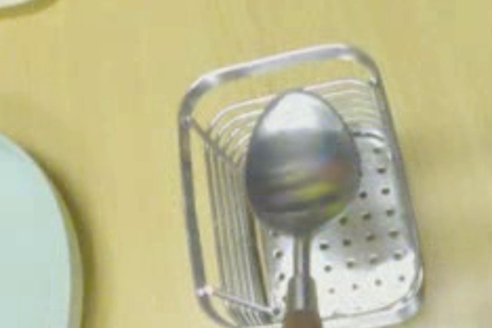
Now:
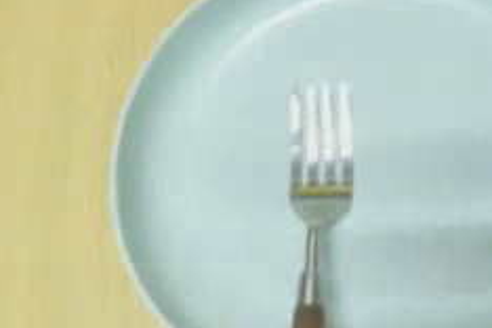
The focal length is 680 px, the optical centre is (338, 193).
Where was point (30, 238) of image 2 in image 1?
out of view
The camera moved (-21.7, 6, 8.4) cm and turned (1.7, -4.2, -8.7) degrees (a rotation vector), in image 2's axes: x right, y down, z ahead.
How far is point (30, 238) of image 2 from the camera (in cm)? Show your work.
Match in image 1: out of view, so can't triangulate
Depth by eye: about 27.4 cm
